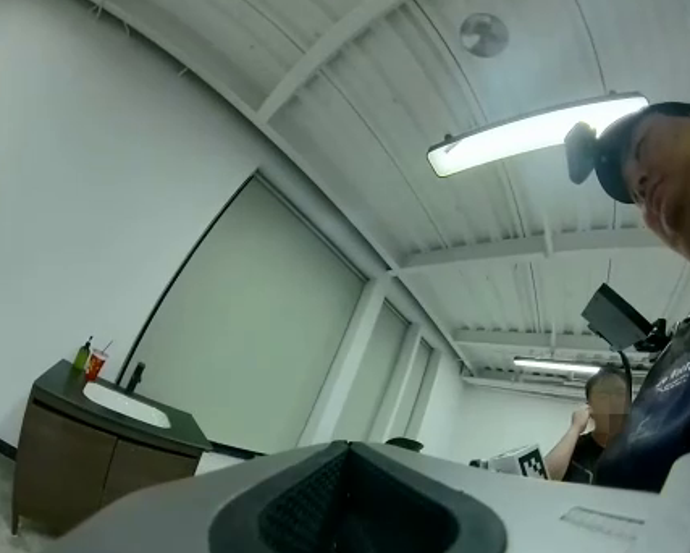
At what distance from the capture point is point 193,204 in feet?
4.799

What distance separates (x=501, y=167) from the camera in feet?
4.902

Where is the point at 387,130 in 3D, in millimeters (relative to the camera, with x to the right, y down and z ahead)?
(289, -1043, 1649)

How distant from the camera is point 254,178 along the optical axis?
6.412 ft

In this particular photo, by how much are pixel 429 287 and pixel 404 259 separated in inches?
23.77

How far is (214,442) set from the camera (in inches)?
54.54

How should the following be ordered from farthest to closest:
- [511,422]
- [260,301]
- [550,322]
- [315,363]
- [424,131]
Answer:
[511,422] → [550,322] → [315,363] → [260,301] → [424,131]

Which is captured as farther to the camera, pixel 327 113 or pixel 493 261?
pixel 493 261

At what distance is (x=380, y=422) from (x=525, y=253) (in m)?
2.372

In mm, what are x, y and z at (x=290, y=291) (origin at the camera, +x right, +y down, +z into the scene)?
(-468, 124, 2055)

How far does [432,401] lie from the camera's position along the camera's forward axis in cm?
324.9

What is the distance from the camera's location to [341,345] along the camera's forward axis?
2356 millimetres

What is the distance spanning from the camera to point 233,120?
1.716 meters

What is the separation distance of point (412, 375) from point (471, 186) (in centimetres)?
261.5

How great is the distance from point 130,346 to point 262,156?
5.375ft

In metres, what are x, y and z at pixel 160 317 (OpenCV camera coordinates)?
(-1.180, 0.219, 1.333)

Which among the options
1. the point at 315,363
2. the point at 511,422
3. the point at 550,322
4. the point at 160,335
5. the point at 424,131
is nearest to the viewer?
the point at 160,335

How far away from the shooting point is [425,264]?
2416 mm

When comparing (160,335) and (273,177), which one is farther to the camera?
(273,177)

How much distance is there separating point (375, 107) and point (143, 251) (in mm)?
1706

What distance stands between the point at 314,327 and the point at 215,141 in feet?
5.584

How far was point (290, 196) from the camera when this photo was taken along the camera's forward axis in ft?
6.921

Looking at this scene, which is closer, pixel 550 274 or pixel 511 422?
pixel 550 274
